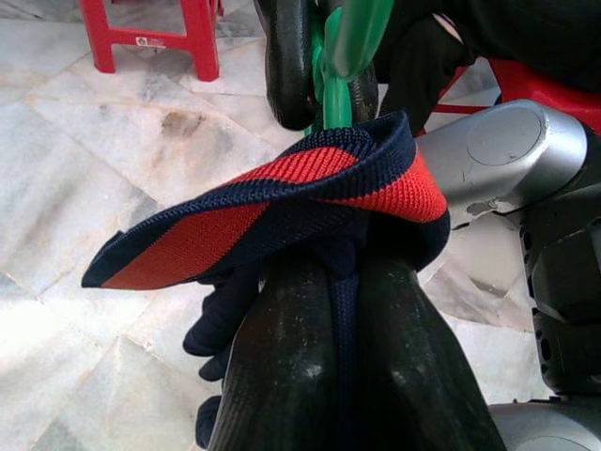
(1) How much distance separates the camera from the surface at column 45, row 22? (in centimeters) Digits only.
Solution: 106.7
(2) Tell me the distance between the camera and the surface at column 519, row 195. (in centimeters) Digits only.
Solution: 28.3
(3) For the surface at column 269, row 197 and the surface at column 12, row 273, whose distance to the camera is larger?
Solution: surface at column 12, row 273
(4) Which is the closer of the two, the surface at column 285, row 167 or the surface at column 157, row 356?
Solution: surface at column 285, row 167
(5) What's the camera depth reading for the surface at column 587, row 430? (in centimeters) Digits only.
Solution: 20.2
